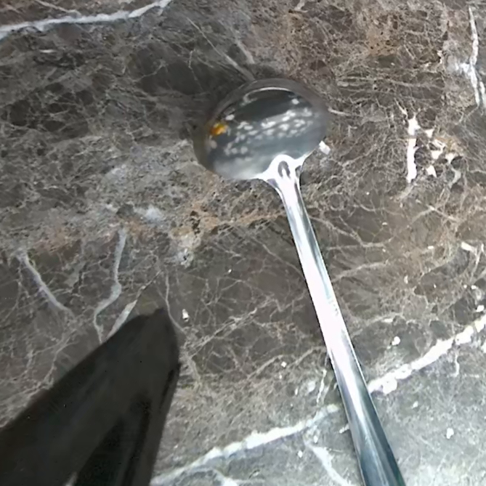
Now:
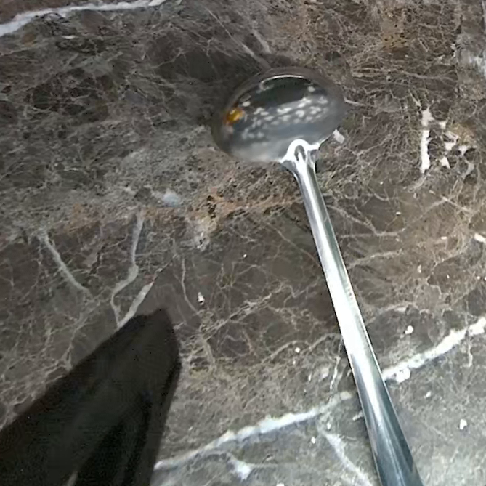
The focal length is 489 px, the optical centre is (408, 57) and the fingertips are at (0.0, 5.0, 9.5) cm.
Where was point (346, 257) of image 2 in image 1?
[331, 269]
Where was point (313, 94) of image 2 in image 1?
[297, 106]
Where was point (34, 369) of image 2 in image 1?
[16, 392]
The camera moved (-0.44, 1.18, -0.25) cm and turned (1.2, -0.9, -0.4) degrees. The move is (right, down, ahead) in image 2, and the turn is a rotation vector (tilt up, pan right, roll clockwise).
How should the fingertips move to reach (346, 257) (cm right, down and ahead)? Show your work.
Match in image 1: (331, 269)
Lens distortion: small
Without the rotation = (331, 269) rotated by (-1.2, 0.9, 0.4) degrees = (337, 280)
Shift in y = 280 - 257 = 23 px
Pixels from centre = 280 - 57 = 223 px
Depth = (focal length · move down - pixels from centre · move ahead) / shift = (489 · 1.18 - 223 · (-0.25)) / 23 = (577.02 - (-55.75)) / 23 = 632.77 / 23 = 27.5 cm
Right of the camera ≈ -3.5 cm
Down from the camera ≈ 10.5 cm
Offset = (right, down, depth) - fingertips = (-3.5, 10.5, 27.5) - (0.0, 5.0, 9.5) = (-3.5, 5.5, 18.0) cm
Is that point where the fingertips would close? no
